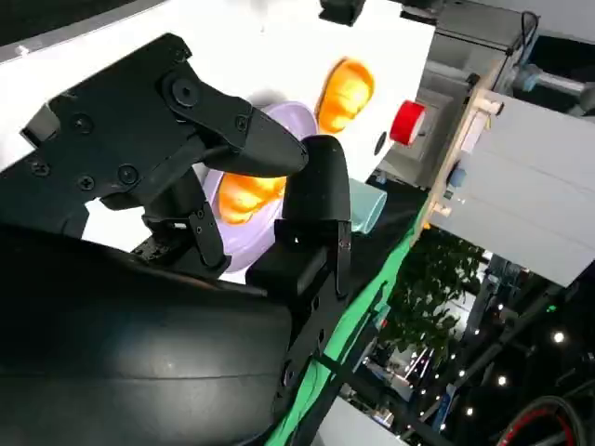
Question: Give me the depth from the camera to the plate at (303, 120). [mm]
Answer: approximately 402 mm

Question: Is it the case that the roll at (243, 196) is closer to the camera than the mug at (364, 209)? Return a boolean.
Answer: true

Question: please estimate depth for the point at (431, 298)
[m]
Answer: approximately 3.920 m

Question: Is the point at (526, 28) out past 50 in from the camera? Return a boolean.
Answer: true

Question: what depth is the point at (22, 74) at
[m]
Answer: approximately 0.173 m

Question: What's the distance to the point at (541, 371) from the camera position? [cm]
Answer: approximately 416.6 cm

